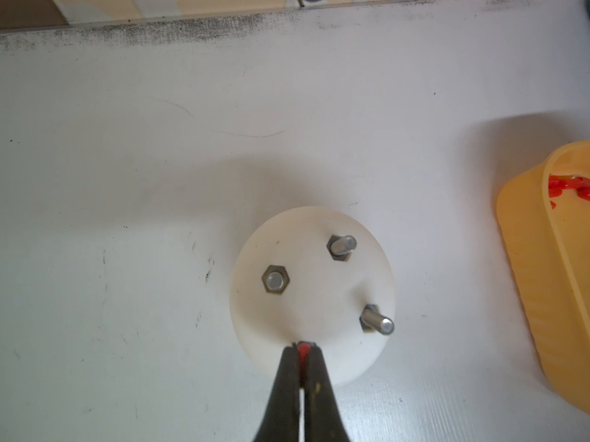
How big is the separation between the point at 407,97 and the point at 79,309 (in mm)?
395

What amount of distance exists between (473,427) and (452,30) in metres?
0.42

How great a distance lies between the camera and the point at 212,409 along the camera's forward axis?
22.1 cm

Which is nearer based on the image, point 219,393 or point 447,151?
point 219,393

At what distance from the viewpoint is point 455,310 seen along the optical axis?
0.814 ft

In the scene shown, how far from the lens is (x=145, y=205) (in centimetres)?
24.8

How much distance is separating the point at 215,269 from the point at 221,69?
20.7cm

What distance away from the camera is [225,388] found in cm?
22.4

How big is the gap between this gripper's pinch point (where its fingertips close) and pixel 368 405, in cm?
18.5

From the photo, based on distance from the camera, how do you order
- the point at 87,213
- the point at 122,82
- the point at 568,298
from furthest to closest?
1. the point at 122,82
2. the point at 87,213
3. the point at 568,298

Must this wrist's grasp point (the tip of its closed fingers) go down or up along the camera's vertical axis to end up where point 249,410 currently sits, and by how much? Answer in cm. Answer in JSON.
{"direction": "down", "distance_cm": 10.8}

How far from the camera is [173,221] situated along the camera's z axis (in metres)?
0.25

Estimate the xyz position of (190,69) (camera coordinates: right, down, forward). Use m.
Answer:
(-0.115, -0.157, 0.277)

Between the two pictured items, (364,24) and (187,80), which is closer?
(187,80)

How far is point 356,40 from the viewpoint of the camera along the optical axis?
297 mm

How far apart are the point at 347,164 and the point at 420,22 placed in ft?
0.69

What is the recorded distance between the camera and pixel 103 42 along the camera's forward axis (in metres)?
0.28

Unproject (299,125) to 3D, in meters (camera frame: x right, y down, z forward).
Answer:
(0.005, -0.099, 0.273)

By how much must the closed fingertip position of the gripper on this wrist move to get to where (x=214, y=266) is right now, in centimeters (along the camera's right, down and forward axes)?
(-8.1, -0.9, 14.6)

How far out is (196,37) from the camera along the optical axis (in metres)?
0.28

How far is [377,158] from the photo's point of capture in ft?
0.89

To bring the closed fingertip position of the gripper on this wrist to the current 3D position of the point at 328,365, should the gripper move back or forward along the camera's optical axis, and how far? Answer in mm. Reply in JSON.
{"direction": "forward", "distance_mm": 19}

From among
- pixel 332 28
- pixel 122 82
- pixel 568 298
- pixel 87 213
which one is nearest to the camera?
pixel 568 298

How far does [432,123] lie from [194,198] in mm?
278

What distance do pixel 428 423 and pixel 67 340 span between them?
336 mm

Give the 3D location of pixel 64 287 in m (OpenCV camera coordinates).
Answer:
(-0.209, 0.057, 0.231)

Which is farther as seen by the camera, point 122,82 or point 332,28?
point 332,28
